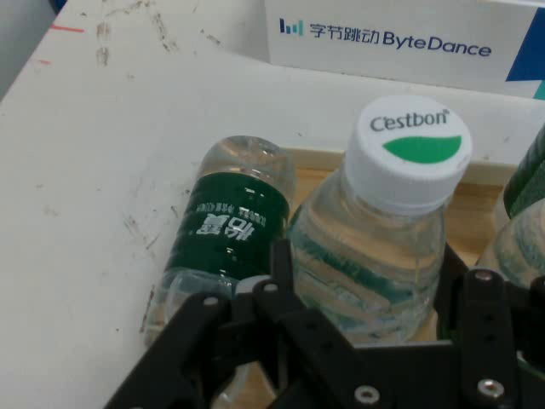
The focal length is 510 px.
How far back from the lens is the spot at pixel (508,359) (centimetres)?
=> About 10.5 centimetres.
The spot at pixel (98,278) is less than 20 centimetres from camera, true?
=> No.
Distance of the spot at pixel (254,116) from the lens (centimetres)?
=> About 39.1 centimetres.
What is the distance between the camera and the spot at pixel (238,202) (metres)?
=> About 0.279 metres.
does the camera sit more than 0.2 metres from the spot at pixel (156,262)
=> Yes.
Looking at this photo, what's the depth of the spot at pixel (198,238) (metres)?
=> About 0.267 metres.
